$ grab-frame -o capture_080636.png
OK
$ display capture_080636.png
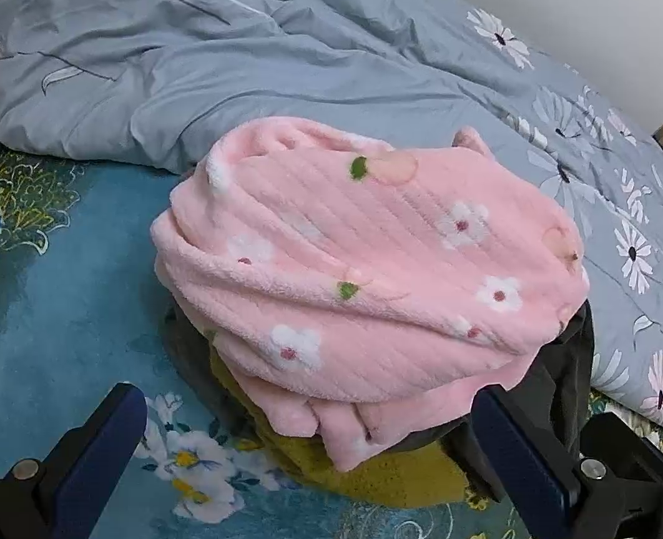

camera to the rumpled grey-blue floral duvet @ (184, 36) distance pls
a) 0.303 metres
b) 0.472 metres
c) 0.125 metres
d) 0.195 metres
b)
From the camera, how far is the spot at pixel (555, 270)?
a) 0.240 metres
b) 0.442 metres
a)
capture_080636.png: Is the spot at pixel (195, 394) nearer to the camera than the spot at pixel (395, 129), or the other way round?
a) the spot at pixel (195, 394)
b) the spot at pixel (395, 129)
a)
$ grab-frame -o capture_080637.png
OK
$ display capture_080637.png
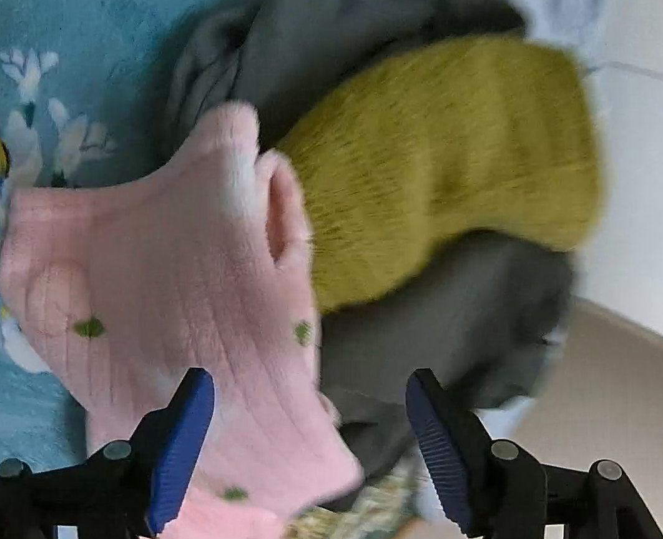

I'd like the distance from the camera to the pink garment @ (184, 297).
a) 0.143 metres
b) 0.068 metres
a)
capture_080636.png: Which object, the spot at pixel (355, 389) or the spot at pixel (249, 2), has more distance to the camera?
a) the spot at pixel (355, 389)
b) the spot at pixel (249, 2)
b)
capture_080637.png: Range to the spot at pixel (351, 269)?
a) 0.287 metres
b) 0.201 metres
b)
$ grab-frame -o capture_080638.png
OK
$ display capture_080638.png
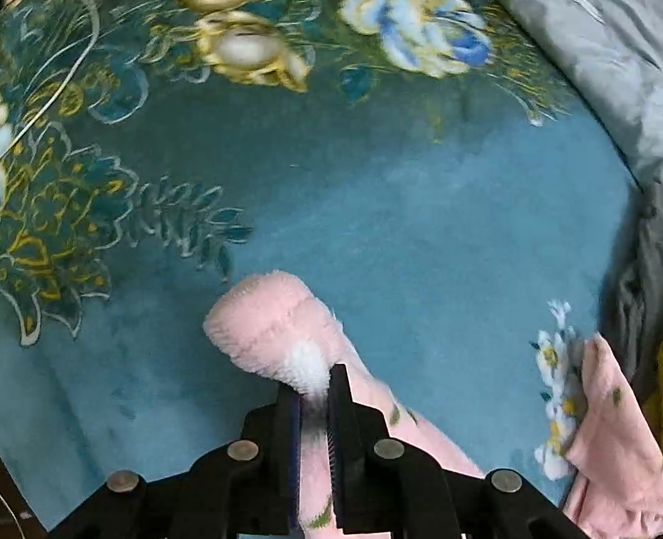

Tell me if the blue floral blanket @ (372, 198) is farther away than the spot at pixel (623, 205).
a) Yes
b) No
b)
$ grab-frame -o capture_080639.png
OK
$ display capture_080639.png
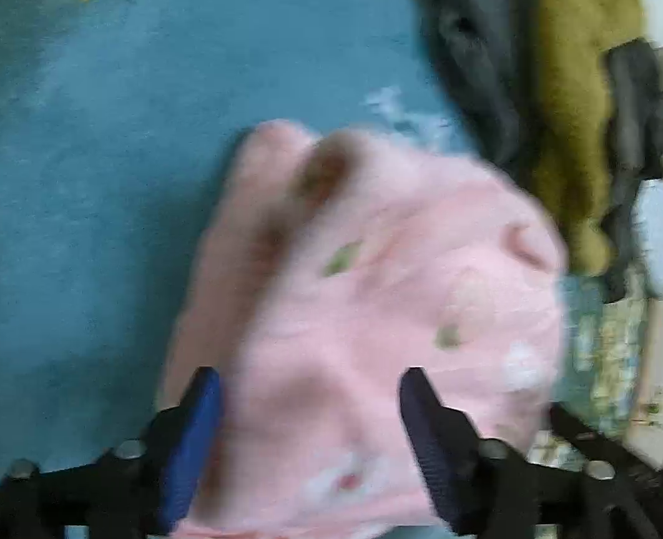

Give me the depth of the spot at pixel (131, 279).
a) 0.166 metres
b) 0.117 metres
a)
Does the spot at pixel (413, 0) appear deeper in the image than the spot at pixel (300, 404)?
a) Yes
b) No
a)
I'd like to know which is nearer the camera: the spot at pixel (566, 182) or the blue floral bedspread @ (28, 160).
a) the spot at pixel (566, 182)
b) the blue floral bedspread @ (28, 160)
b)
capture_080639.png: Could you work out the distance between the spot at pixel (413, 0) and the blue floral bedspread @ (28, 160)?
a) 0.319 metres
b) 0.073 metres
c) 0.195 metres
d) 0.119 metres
a)
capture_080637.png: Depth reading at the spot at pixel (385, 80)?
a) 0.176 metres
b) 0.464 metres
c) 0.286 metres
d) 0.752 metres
a)
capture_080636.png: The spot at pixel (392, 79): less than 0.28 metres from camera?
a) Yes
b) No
b)
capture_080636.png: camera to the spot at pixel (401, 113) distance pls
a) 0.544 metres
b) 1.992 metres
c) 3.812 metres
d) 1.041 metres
a)
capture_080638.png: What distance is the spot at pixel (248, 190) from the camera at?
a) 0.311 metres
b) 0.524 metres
a)
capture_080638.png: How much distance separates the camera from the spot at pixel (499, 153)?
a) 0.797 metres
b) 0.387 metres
b)
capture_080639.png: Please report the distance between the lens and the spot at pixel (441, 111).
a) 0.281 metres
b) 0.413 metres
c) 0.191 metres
a)
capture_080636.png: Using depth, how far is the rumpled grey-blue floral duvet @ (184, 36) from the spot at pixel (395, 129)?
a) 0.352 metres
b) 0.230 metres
a)
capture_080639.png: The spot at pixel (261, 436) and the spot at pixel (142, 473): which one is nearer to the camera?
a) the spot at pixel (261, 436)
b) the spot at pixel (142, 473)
b)
